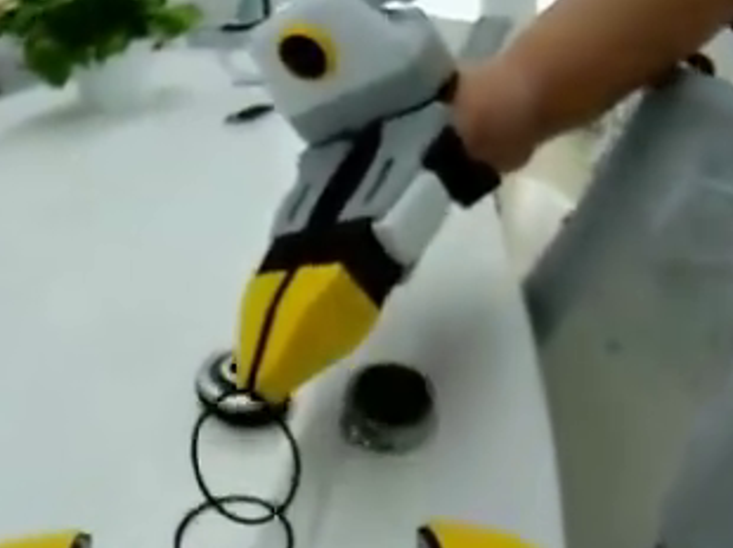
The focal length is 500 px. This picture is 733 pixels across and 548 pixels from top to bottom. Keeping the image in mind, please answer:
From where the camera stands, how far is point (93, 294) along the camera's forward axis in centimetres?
28.9

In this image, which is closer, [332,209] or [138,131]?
[332,209]

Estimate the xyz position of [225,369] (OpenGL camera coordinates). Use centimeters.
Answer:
(-6.3, -4.3, -21.6)

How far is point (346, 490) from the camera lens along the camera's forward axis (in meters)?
0.191

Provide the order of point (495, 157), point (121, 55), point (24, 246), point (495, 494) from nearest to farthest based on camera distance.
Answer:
point (495, 494) < point (495, 157) < point (24, 246) < point (121, 55)

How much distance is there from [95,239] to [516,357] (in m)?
0.318

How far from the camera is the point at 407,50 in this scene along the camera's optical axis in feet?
0.623

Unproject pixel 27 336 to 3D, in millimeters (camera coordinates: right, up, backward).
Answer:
(-197, -36, -244)

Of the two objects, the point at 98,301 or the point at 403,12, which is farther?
the point at 98,301

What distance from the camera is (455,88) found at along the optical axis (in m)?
0.224

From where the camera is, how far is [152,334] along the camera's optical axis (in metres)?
0.262

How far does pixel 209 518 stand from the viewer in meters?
0.170

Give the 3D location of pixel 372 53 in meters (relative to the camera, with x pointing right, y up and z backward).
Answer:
(0.006, 0.090, -0.192)

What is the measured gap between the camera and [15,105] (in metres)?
0.910

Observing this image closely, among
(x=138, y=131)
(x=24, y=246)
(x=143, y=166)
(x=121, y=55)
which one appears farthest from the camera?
(x=121, y=55)

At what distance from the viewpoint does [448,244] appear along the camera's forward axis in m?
0.393

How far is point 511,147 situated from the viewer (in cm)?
25.3

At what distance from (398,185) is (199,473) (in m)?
0.138

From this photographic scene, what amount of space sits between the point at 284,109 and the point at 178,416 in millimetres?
152

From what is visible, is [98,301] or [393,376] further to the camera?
[98,301]

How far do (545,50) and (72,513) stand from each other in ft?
1.059

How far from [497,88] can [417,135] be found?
80mm

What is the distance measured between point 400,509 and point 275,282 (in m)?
0.103
